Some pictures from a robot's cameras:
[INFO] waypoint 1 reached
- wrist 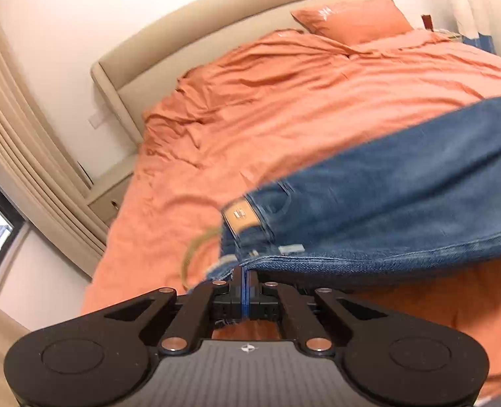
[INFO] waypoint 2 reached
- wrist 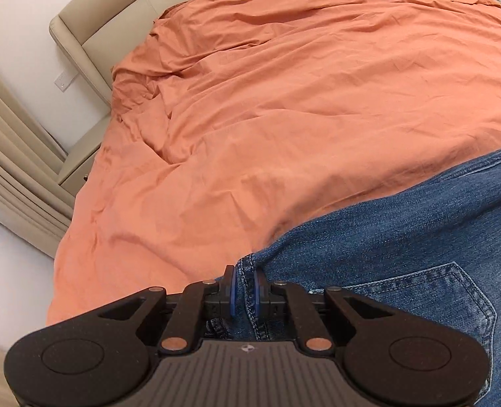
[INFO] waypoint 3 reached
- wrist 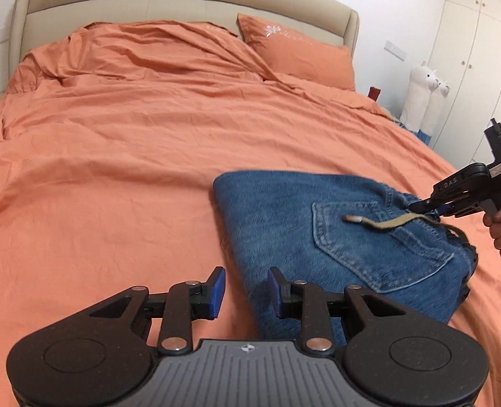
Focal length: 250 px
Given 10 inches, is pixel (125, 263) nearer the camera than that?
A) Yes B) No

A

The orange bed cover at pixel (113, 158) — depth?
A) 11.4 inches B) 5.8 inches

A

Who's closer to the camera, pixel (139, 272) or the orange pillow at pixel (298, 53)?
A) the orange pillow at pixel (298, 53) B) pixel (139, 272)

B

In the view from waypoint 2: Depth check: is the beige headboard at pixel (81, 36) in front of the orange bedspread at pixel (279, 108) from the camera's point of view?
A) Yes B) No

B

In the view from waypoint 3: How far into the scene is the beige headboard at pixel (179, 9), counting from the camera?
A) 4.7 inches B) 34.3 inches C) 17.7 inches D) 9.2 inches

B

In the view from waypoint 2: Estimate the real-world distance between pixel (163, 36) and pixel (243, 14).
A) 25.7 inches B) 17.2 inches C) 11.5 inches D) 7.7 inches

C

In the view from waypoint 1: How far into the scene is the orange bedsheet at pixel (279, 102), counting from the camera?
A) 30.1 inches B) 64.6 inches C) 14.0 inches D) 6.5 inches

A

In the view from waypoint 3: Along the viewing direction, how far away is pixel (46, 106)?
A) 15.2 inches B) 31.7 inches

A

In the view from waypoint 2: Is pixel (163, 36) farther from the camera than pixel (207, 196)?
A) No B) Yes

B

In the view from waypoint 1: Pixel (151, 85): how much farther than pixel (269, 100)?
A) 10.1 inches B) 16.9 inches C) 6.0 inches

B

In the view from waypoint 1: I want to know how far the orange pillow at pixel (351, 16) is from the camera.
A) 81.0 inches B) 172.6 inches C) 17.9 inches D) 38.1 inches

D

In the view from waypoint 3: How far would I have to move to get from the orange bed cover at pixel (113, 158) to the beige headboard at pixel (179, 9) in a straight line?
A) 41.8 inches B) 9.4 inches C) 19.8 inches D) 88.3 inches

A

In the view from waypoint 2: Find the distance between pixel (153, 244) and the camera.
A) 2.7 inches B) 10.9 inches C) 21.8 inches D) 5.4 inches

B

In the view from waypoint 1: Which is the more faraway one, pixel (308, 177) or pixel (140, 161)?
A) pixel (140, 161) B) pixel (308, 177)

A

